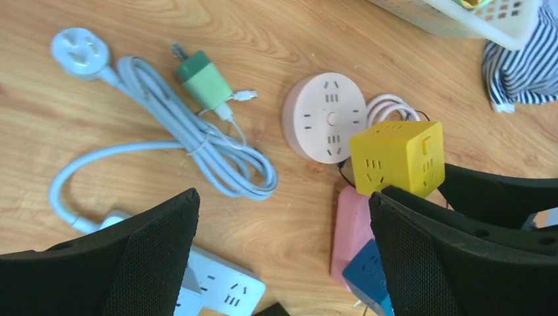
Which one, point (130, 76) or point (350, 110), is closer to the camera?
point (130, 76)

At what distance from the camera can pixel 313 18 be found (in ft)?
1.053

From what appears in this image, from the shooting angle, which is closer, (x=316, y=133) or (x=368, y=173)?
(x=368, y=173)

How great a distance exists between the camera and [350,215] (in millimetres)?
331

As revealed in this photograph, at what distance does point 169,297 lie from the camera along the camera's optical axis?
0.376 feet

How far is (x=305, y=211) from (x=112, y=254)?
0.284 metres

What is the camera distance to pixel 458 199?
0.859 ft

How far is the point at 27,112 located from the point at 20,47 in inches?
1.90

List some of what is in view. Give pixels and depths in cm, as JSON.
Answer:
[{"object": "yellow cube socket", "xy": [397, 157], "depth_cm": 22.6}, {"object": "white three-pin plug", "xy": [79, 52], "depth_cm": 21.2}, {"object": "green charger plug", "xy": [205, 83], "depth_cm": 23.7}, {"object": "round pink socket", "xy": [324, 117], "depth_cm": 31.0}]

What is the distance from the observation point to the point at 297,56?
0.317m

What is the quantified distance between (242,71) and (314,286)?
280mm

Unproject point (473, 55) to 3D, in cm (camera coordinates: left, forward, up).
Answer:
(-31.4, 46.5, 17.4)

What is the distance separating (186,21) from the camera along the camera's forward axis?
261mm

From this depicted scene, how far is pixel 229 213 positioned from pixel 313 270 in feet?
0.468

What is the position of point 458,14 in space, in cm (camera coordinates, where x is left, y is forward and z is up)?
(-17.2, 27.7, 14.5)

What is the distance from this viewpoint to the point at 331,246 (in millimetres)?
375

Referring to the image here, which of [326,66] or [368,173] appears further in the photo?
[326,66]

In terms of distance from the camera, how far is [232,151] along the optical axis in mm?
284
